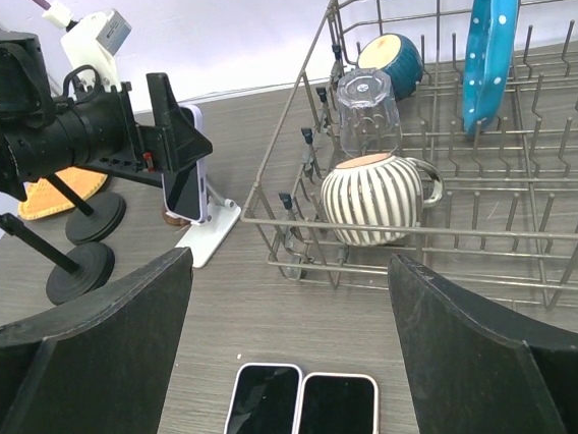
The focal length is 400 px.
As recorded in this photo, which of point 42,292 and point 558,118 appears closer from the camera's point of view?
point 558,118

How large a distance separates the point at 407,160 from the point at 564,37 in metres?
0.416

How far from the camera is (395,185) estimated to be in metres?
0.363

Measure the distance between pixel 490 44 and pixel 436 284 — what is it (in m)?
0.365

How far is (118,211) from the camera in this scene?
67.6 centimetres

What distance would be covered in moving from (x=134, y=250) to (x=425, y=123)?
0.470 m

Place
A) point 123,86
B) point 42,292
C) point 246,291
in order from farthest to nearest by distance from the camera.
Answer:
point 42,292, point 246,291, point 123,86

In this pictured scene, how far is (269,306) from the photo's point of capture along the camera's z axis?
1.572 feet

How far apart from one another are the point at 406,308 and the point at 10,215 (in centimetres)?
56.4

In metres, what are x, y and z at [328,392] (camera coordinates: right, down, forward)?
(0.038, 0.169, 0.383)

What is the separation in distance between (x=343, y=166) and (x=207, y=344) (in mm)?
264

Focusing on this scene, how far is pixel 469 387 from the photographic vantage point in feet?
0.259

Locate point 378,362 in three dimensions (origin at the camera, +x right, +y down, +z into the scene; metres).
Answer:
(0.089, 0.145, 0.397)

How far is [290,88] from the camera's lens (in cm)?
75.6

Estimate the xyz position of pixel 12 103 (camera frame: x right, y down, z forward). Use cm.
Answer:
(-21.5, -8.8, 31.0)

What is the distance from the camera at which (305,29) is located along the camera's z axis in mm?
693

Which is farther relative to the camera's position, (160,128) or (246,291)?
(246,291)

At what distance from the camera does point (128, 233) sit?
0.649m

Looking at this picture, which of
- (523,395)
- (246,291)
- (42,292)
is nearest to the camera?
(523,395)

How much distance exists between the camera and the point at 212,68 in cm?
80.8

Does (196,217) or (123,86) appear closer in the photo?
(123,86)

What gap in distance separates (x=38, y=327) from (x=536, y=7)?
717mm

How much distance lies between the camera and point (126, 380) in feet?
0.313
